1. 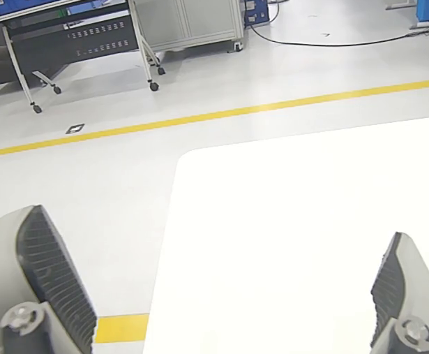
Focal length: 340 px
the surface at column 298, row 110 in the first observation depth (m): 2.15
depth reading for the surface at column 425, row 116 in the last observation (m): 1.80
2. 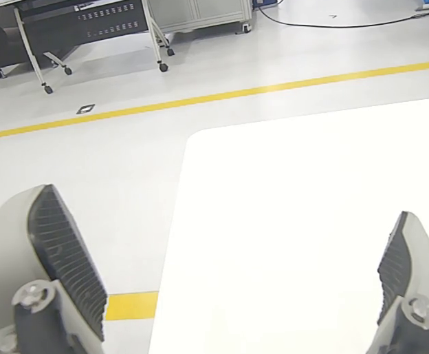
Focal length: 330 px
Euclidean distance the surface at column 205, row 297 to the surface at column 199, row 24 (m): 3.34
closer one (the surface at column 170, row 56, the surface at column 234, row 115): surface at column 234, row 115
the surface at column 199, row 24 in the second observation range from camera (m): 3.26
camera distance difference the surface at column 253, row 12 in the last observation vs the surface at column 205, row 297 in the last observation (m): 3.36
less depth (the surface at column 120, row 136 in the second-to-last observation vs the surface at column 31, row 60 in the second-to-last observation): surface at column 120, row 136 in the second-to-last observation
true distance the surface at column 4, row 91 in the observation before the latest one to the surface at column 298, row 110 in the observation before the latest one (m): 3.27
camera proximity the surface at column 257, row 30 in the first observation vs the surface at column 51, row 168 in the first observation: surface at column 51, row 168 in the first observation
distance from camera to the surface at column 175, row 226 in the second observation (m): 0.39
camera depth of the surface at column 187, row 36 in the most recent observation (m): 3.50
